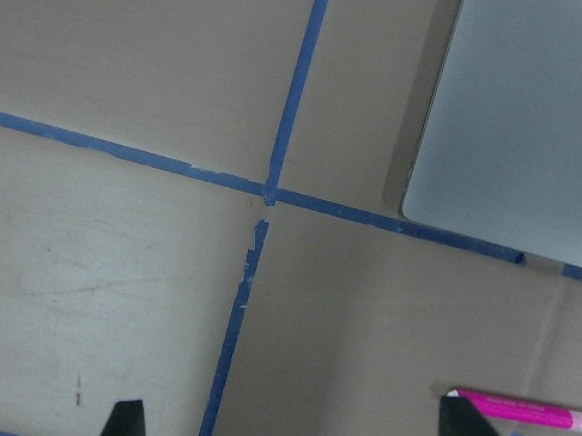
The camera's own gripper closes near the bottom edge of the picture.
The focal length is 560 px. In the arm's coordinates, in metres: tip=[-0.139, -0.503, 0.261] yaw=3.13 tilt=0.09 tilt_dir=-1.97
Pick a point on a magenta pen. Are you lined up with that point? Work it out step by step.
Magenta pen: pixel (495, 406)
Going straight down, the gripper lands at: (253, 282)
Gap right in the image ≈ 0.185 m
Gap up in the image ≈ -0.100 m
Image right, in the arm's axes = (cos(yaw), sin(yaw)) = (cos(3.13), sin(3.13)) = (-1.000, 0.012)
Image up, in the arm's axes = (-sin(yaw), cos(yaw)) = (-0.012, -1.000)
Move = gap right × image right + gap up × image up = 0.185 × (-1.000, 0.012) + (-0.100) × (-0.012, -1.000) = (-0.184, 0.102) m
New position = tip + move = (-0.139, -0.503) + (-0.184, 0.102) = (-0.323, -0.401) m
Length of the move = √((-0.184)² + 0.102²) = 0.210 m
Lined up (within 0.02 m)? 0.210 ≥ 0.02, so no
